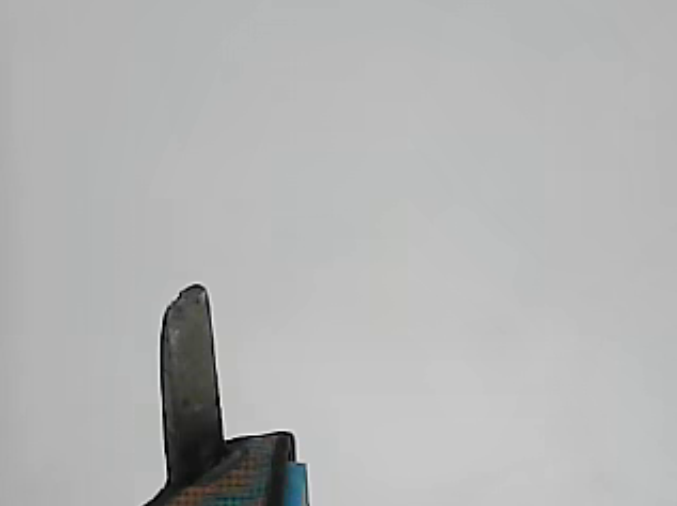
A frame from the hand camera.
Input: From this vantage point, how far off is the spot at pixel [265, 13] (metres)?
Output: 0.335 metres
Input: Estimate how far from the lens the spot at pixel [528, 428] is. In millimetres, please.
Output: 295 millimetres
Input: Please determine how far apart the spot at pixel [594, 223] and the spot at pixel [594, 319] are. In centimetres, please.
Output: 2.1 centimetres
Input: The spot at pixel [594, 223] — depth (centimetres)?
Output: 30.9 centimetres
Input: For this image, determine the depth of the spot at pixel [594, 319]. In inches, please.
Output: 11.9 inches
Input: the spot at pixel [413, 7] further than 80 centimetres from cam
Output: no
